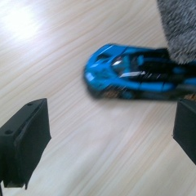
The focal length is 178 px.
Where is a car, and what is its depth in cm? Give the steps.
Location: (149, 73)
Edges: (153, 99), (154, 49)
Size in pixels = √((154 - 153)² + (99 - 49)²) = 50 px
True size ≈ 5.7 cm
Distance from the camera = focal length · true size / size in pixels = 178 · 5.7 / 50 = 20.3 cm
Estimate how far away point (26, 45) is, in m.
0.247
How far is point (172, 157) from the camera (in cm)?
17.6
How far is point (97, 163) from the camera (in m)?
0.173
